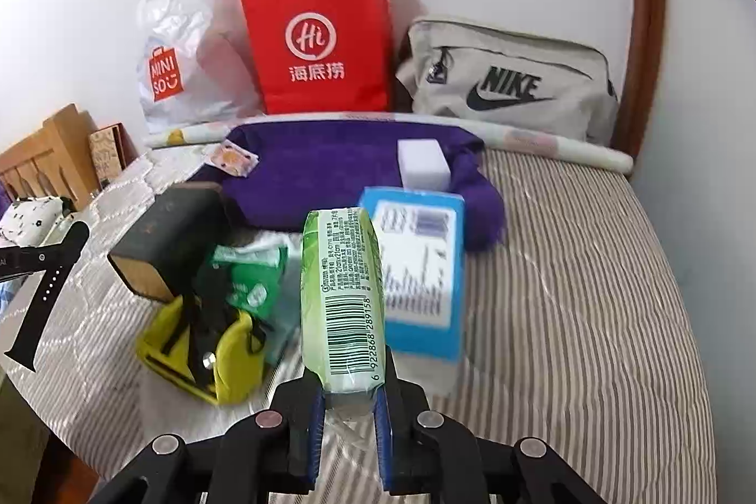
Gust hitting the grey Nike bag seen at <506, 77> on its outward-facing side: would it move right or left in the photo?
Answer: left
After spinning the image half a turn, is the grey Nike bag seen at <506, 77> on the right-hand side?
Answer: no
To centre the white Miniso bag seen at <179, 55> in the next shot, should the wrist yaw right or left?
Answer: left
